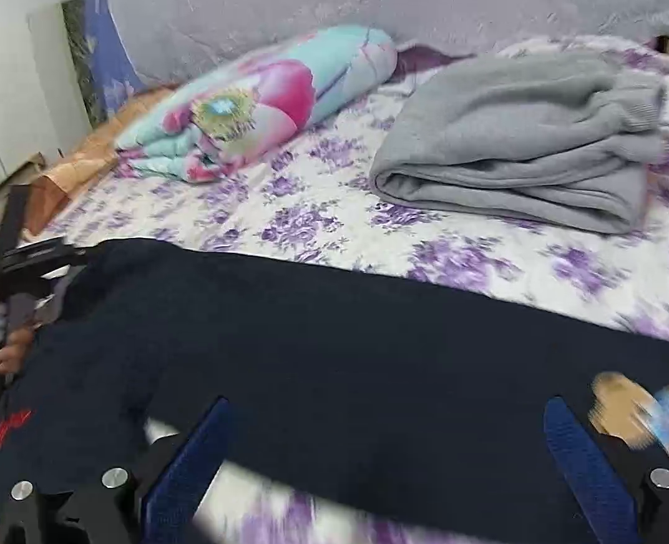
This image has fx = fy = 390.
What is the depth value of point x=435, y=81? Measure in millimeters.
371 mm
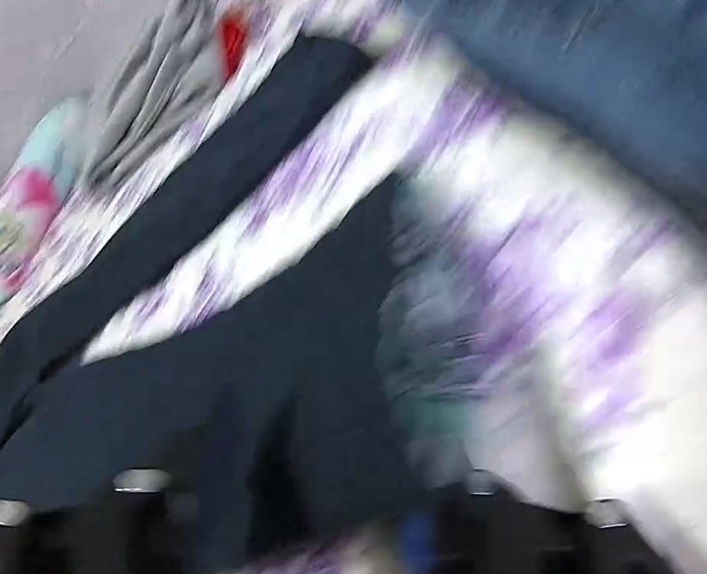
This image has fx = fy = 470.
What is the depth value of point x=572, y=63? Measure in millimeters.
127 mm
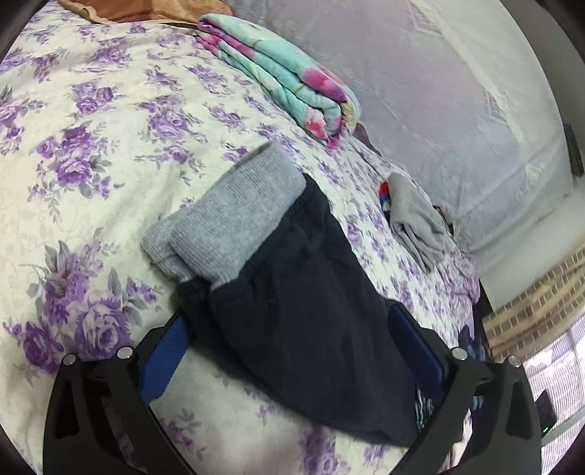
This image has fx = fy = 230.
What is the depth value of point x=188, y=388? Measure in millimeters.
71 mm
